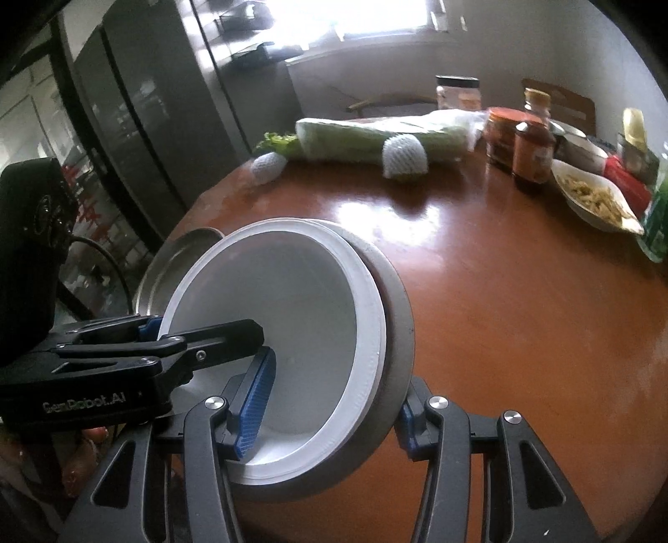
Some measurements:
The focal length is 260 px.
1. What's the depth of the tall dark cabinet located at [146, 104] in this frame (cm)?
67 cm from the camera.
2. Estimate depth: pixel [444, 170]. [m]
Approximately 0.34 m.
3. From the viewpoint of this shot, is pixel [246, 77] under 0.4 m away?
nope
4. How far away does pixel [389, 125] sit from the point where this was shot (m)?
0.34 m.
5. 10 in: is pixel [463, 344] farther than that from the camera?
nope
